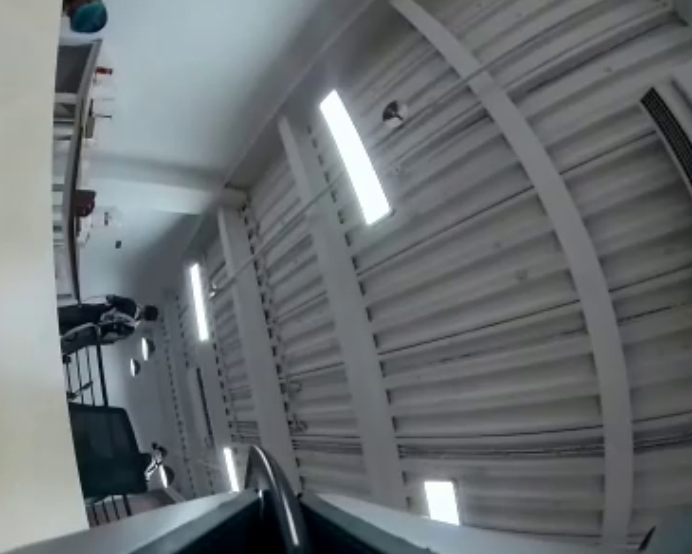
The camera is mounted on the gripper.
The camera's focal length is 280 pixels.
### What distance separates pixel column 122, row 422 from pixel column 473, row 175, in meters? Round it. Reply in plain English.
Somewhere around 2.8 m.

### How far does the camera sit from pixel column 169, row 370, in meters? Round it. Reply in plain English.
Approximately 4.3 m.

### Between pixel column 334, row 183 and pixel column 122, row 422, which is further from where the shot was taken? Reply in plain English.
Pixel column 334, row 183 sits farther back.

### How far does pixel column 213, row 461 sit from pixel column 476, row 479, in meters? Round it. Reply in plain English.
Looks like 4.2 m.

### Estimate depth: pixel column 473, row 175. (Unit: meters) Round it. Reply in plain English.
Depth: 2.2 m.

